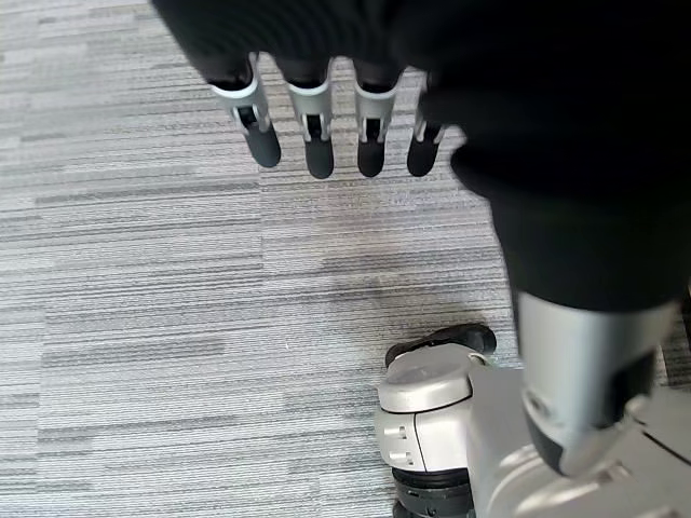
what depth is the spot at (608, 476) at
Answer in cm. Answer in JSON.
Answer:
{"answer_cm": 16.7}
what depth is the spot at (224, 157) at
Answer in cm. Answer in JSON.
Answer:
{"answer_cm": 62.0}
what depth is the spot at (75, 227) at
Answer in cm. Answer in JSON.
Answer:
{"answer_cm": 60.2}
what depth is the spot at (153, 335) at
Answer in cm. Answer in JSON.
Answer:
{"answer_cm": 57.1}
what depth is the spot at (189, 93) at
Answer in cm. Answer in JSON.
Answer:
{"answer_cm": 63.9}
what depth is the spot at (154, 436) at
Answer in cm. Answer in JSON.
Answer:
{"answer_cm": 54.6}
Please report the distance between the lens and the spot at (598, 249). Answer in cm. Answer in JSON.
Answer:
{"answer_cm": 6.3}
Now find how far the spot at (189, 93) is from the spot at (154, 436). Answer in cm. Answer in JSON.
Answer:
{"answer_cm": 60.8}
